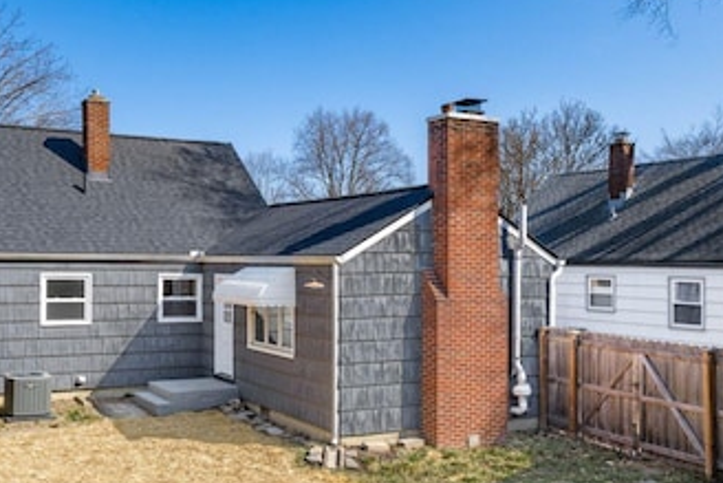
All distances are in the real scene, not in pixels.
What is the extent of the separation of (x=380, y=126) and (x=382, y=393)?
119 feet

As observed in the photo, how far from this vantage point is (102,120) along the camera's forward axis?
1710cm

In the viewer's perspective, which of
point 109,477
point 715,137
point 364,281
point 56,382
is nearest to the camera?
point 109,477

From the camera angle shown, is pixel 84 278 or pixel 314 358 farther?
pixel 84 278

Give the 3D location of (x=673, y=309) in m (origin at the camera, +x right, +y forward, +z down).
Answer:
(7.05, 18.09, 1.60)

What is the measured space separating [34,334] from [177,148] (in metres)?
7.07

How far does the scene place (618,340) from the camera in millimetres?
12585

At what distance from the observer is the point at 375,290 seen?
39.5ft

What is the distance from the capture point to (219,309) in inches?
612

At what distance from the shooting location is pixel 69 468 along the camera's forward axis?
10009 mm

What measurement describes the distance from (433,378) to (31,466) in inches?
250

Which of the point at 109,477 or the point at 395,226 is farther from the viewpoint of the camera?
the point at 395,226

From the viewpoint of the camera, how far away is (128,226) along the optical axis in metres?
16.2

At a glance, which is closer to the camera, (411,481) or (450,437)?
(411,481)

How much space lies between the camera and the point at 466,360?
1242cm

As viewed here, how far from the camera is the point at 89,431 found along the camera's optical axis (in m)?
12.3

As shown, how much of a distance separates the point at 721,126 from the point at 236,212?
4087 centimetres

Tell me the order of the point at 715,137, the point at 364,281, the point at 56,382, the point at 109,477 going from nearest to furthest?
the point at 109,477 → the point at 364,281 → the point at 56,382 → the point at 715,137

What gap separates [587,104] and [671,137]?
10.2 metres

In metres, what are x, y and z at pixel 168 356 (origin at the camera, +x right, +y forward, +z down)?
(-4.29, 15.78, 2.54)

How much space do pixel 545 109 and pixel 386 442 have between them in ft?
120

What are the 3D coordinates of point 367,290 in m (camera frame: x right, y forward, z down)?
(0.04, 11.95, 0.79)

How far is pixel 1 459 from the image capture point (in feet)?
34.0
